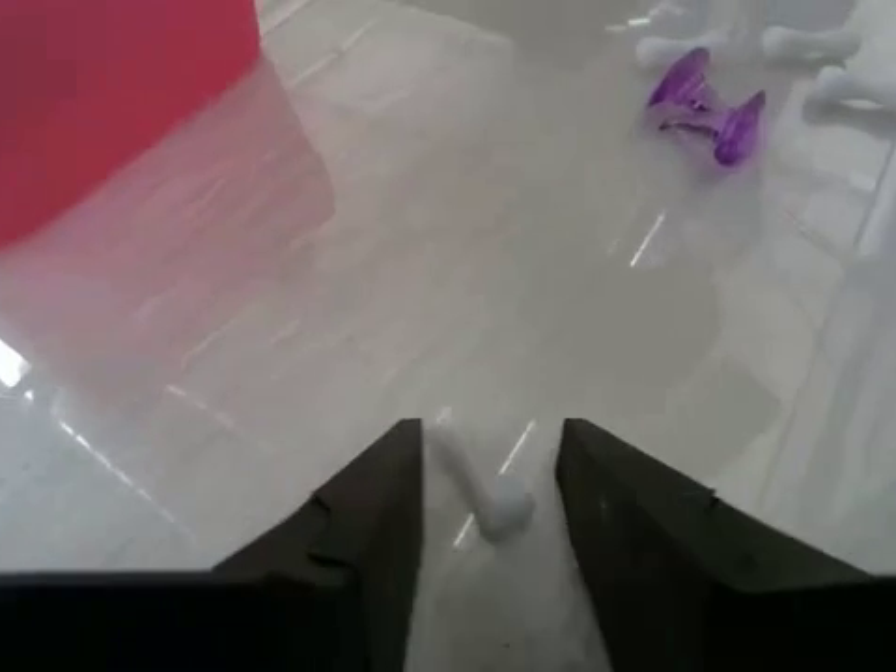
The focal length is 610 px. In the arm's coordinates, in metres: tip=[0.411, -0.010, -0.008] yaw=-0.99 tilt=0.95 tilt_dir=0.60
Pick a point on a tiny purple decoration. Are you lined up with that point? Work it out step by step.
Tiny purple decoration: at (702, 114)
Going straight down, the gripper lands at: (496, 447)
Gap right in the image ≈ 0.055 m
Gap up in the image ≈ 0.084 m
Image right, in the arm's axes = (cos(yaw), sin(yaw)) = (cos(-0.99), sin(-0.99)) = (0.549, -0.836)
Image up, in the arm's axes = (-sin(yaw), cos(yaw)) = (0.836, 0.549)
Move = gap right · image right + gap up · image up = 0.055 · (0.549, -0.836) + 0.084 · (0.836, 0.549) = (0.100, 0.000) m
Target = tip + move = (0.411, -0.010) + (0.100, 0.000) = (0.511, -0.010) m
Distance to move = √(0.100² + 0.000²) = 0.100 m
Lined up (within 0.02 m)? 0.100 ≥ 0.02, so no
